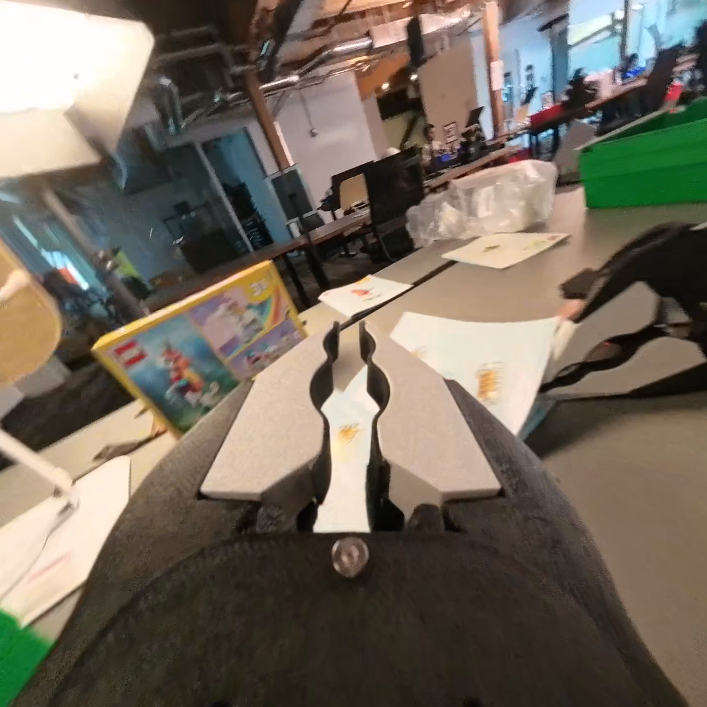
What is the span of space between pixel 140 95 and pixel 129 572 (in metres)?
5.368

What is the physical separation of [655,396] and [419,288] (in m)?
0.348

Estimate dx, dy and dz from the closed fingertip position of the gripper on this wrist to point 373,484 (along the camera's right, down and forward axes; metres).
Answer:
(0.013, 0.104, 0.050)

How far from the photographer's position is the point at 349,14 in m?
4.781

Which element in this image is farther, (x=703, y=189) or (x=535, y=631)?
(x=703, y=189)

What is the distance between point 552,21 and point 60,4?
7201 millimetres

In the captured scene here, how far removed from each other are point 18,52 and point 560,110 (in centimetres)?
489.8

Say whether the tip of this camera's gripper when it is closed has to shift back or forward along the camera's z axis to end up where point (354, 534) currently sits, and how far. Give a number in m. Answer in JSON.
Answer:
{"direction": "back", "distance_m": 0.099}

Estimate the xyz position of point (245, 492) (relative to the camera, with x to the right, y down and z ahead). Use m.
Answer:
(-0.023, 0.030, 0.064)

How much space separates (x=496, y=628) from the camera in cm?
4.3

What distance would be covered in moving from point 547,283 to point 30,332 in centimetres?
53.3

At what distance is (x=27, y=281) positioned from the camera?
244 mm

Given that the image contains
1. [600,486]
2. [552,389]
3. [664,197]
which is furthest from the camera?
[664,197]

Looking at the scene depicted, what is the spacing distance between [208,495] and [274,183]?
2.240 m

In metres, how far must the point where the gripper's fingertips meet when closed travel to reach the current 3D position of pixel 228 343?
0.229

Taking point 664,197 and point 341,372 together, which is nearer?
point 341,372

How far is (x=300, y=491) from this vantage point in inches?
2.67

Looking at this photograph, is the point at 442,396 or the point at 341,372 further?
the point at 341,372

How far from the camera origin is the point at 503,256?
1.619 feet

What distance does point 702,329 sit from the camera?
0.174 metres

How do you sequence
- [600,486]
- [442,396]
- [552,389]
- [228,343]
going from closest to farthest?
1. [442,396]
2. [600,486]
3. [552,389]
4. [228,343]

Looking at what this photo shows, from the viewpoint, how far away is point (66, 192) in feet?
14.753

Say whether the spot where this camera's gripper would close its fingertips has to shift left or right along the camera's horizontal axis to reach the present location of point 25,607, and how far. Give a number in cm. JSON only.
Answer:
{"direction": "left", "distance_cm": 24.8}

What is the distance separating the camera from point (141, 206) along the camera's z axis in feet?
16.376

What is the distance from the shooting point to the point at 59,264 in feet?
15.569

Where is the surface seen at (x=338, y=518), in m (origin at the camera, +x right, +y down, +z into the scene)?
(-0.010, 0.108, 0.194)

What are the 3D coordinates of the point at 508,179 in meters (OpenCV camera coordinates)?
(0.272, -0.306, 0.521)
